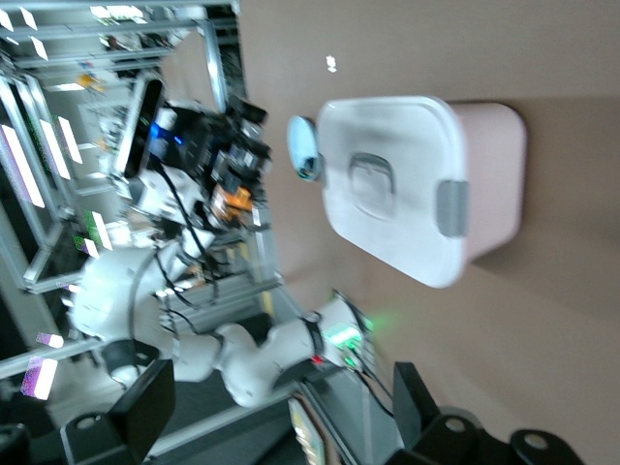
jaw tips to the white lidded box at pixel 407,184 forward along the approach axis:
31 cm.
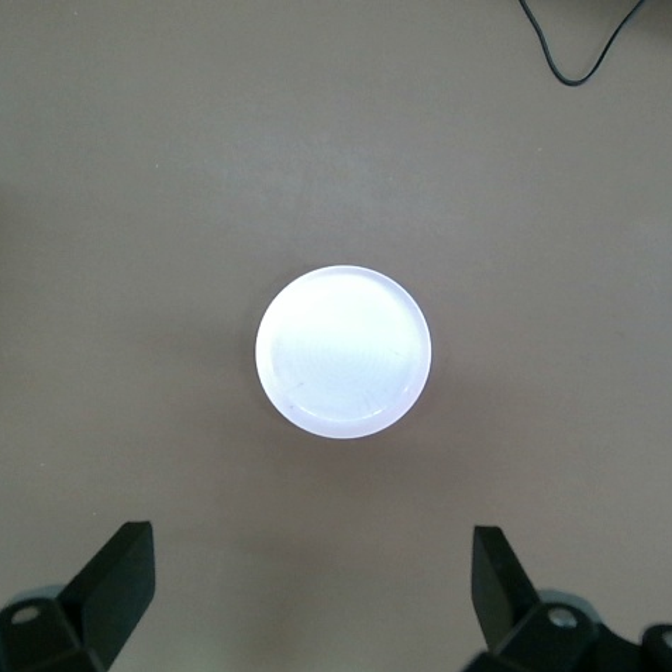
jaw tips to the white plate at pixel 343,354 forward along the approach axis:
43 cm.
